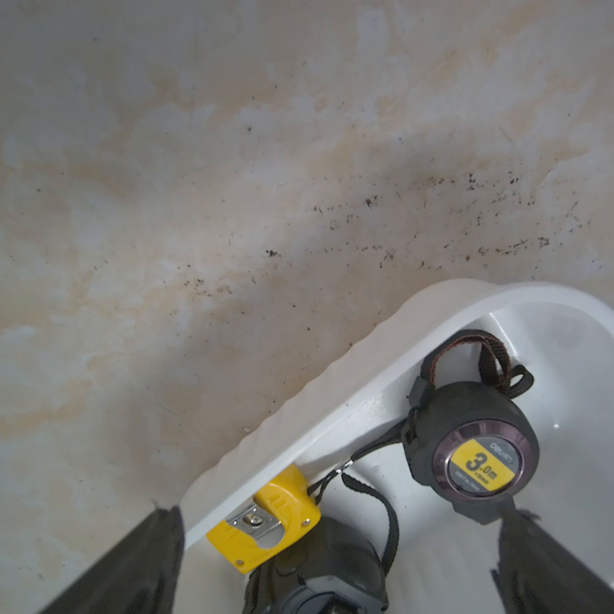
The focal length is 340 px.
Fingers up or down in cam image for the dark tape measure seen at (318, 579)	down
Fingers up or down in cam image for the yellow tape measure seen at (265, 523)	down
Fingers up or down in cam image for the strap seen at (392, 531)	down
left or right the strap seen at (392, 531)	right
side offset the dark tape measure seen at (318, 579)	5 mm left
